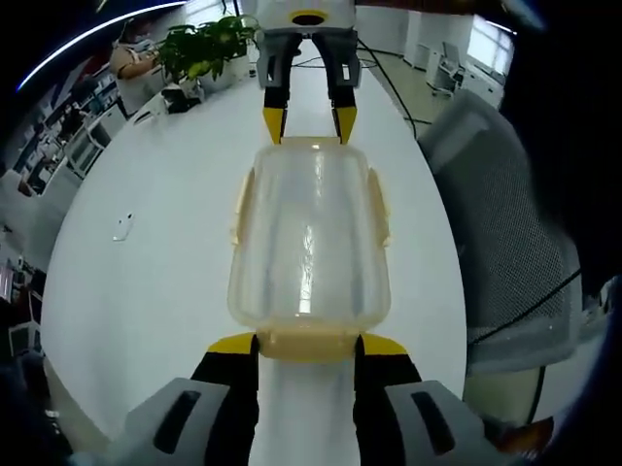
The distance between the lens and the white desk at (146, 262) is 25.8 cm.
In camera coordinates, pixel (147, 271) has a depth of 25.1 cm.
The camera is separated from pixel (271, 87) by 15.5 cm.
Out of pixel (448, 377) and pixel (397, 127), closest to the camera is pixel (448, 377).
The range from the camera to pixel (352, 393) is 17.6 cm.
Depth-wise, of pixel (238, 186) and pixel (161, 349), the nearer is pixel (161, 349).
